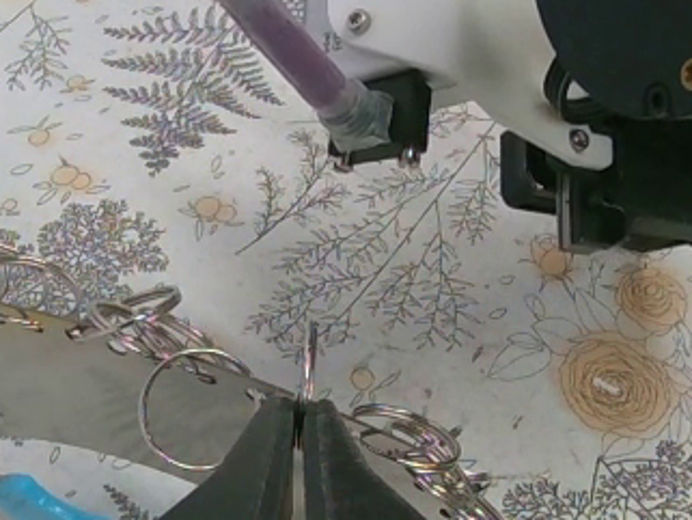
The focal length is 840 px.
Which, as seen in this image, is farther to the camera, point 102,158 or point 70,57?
point 70,57

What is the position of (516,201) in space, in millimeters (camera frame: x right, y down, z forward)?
(45, -15, 225)

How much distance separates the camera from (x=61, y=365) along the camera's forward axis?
0.173 meters

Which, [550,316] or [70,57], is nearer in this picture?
[550,316]

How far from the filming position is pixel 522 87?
0.193 meters

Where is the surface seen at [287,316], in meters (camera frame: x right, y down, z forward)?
(-0.021, 0.020, 0.301)

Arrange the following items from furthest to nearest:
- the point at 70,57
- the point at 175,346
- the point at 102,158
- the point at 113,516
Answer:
1. the point at 70,57
2. the point at 102,158
3. the point at 113,516
4. the point at 175,346

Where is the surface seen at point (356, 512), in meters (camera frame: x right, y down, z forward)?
(0.001, 0.028, 0.092)

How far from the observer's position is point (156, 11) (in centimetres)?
38.8

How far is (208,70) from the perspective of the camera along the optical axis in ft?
1.209

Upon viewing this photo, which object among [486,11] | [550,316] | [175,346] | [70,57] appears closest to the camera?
[175,346]

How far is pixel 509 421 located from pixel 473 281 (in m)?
0.057

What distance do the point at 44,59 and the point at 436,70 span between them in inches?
9.56

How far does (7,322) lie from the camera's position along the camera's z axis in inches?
6.74

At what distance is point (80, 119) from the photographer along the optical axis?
0.348m

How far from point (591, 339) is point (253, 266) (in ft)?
0.412

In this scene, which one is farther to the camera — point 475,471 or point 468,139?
point 468,139

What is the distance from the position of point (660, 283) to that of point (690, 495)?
0.082 metres

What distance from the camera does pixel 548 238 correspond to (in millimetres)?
327

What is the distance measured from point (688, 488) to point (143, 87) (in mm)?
263

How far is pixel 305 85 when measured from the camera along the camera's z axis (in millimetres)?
179

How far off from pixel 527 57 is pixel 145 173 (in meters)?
0.187

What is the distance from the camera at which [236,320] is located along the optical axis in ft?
0.979
